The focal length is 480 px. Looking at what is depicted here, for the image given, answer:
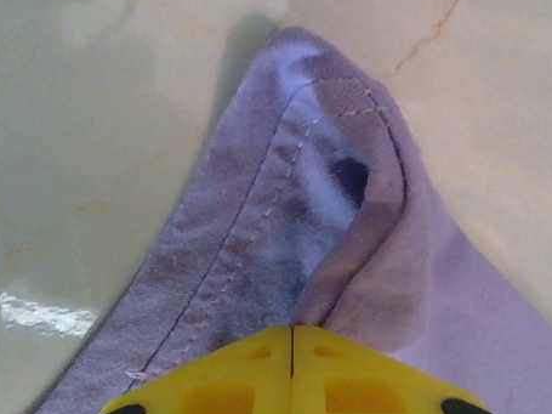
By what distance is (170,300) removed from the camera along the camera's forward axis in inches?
3.83

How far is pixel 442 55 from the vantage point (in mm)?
101

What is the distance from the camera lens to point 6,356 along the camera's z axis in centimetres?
8.9

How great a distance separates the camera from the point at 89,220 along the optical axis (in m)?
0.084

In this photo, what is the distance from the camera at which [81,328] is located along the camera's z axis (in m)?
0.094

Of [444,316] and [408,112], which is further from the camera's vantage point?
[444,316]

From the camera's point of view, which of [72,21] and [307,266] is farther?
[307,266]

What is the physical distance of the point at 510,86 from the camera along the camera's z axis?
4.56 inches

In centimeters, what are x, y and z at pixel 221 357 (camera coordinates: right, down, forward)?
(-0.9, 2.4, 7.9)

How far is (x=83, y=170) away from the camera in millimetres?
79

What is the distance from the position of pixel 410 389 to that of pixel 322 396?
0.013 meters

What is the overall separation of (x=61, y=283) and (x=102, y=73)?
0.039m

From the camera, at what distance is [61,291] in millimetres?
88

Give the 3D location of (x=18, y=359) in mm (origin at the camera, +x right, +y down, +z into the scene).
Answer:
(-48, 28, 91)

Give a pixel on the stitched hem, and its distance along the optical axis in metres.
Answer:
[261, 213], 0.096 metres

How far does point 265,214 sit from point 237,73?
29 millimetres

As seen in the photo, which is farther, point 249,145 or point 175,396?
point 249,145

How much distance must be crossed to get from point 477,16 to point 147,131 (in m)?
0.075
